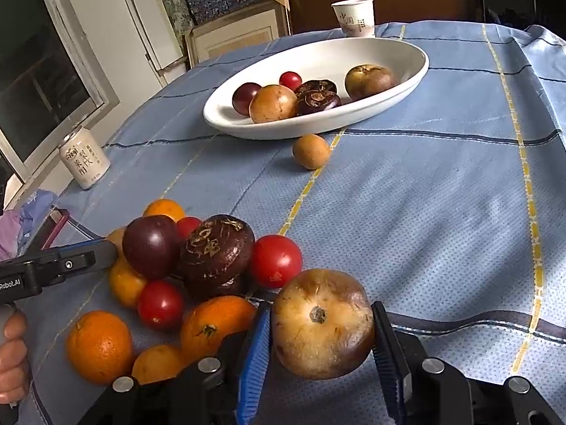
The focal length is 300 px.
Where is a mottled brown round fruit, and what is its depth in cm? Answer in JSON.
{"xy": [311, 150], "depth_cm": 21.3}
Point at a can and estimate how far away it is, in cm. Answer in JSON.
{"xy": [83, 157], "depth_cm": 32.5}
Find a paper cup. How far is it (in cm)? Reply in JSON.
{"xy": [353, 13], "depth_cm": 39.1}
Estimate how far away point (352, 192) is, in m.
0.204
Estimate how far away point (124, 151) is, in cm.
40.5
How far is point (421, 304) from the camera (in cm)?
14.0
